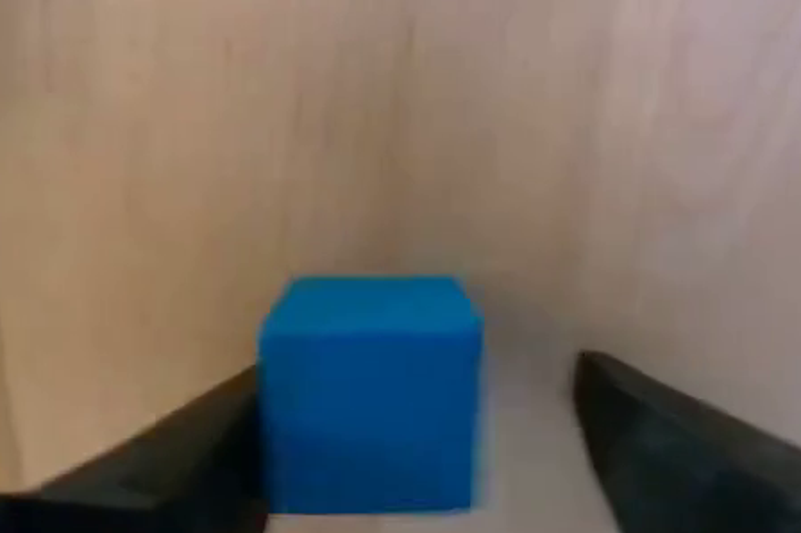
Q1. Left or right: where is the blue cube at column 370, row 390 relative to the jaws? Reply in plain English.
A1. Pretty sure it's left.

